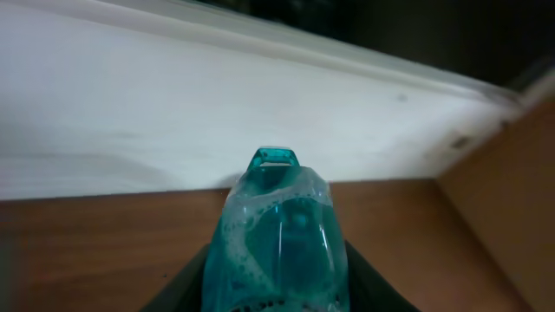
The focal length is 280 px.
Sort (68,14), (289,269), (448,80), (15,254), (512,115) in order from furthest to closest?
1. (512,115)
2. (448,80)
3. (15,254)
4. (68,14)
5. (289,269)

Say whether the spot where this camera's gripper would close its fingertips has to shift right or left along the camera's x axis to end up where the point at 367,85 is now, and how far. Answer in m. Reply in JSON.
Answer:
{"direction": "right", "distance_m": 0.172}

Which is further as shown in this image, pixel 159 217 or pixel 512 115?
pixel 512 115

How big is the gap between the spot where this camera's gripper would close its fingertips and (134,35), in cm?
34.4

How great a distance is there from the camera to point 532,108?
833 millimetres

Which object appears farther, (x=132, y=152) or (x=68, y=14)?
(x=132, y=152)

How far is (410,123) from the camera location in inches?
27.97

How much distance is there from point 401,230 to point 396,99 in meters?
0.431

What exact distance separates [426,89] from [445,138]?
31.6 cm

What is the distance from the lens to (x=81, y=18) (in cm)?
30.4

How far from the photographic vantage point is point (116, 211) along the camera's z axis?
543mm

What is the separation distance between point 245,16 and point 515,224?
3.333ft

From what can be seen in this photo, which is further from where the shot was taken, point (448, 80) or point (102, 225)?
point (448, 80)

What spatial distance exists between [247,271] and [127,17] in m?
0.350

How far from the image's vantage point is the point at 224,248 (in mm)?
79

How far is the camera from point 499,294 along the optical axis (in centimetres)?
83.4

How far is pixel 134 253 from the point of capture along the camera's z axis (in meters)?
0.509

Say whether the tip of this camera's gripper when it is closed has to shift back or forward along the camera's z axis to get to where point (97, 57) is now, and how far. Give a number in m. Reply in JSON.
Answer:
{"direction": "forward", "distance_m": 0.247}

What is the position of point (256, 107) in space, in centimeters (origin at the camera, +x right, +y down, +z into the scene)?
(-3.8, -8.7, 49.5)

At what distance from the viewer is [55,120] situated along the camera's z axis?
0.394 meters

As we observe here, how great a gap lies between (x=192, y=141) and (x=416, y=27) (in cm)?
47.5

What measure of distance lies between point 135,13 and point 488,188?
1.115m

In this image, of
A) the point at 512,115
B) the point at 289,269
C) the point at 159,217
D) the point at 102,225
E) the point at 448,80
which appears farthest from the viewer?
the point at 512,115

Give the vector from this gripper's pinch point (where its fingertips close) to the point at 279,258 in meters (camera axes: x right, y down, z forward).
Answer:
(0.001, -0.006, -0.020)

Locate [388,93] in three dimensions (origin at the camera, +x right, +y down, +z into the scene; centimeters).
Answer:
(22.7, -13.1, 57.9)

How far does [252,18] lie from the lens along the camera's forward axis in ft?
1.349

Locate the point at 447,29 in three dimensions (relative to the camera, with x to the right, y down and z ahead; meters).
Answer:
(0.339, -0.254, 0.558)
